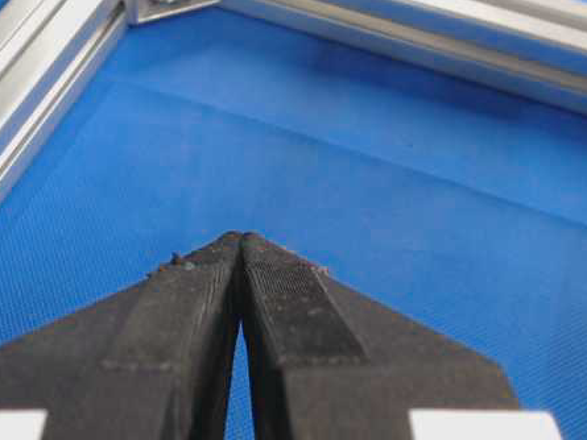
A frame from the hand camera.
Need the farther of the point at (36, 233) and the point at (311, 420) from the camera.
The point at (36, 233)

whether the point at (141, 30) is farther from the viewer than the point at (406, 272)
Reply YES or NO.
YES

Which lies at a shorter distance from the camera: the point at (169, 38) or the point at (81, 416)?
The point at (81, 416)

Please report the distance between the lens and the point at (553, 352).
Around 248 mm

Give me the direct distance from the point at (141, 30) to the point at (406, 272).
Around 139 mm

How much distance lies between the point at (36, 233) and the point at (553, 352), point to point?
Around 158 mm

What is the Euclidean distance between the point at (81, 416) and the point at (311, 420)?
Around 19 mm

